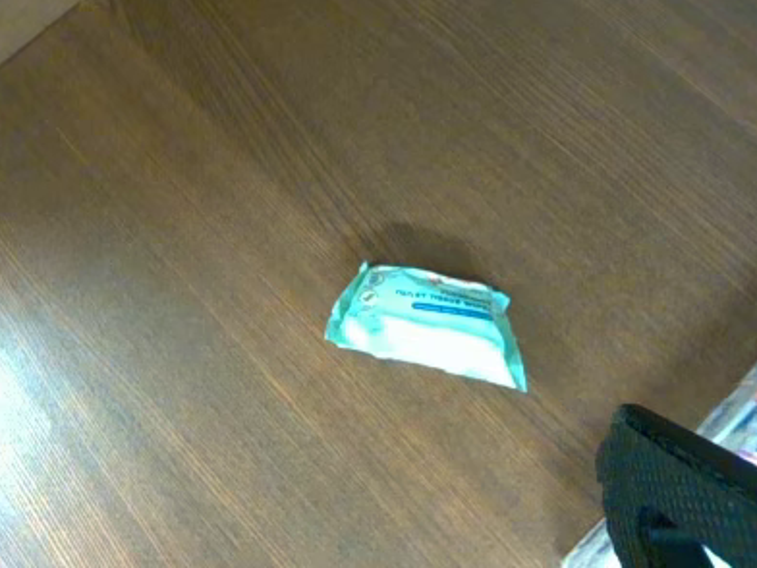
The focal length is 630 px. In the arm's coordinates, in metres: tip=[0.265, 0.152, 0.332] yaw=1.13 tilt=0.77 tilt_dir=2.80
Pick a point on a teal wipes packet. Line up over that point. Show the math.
Teal wipes packet: at (421, 317)
Spot straight below the gripper: (341, 428)
Error right in the image ≈ 0.052 m
Error up in the image ≈ 0.066 m
Image right, in the arm's axes = (cos(yaw), sin(yaw)) = (cos(1.13), sin(1.13)) = (0.427, 0.904)
Image up, in the arm's axes = (-sin(yaw), cos(yaw)) = (-0.904, 0.427)
Move = error right × image right + error up × image up = 0.052 × (0.427, 0.904) + 0.066 × (-0.904, 0.427) = (-0.037, 0.075) m
Goal = tip + move = (0.265, 0.152) + (-0.037, 0.075) = (0.228, 0.227) m
Distance to move = √((-0.037)² + 0.075²) = 0.084 m
Lined up to begin with (within 0.02 m)? 0.084 ≥ 0.02, so no
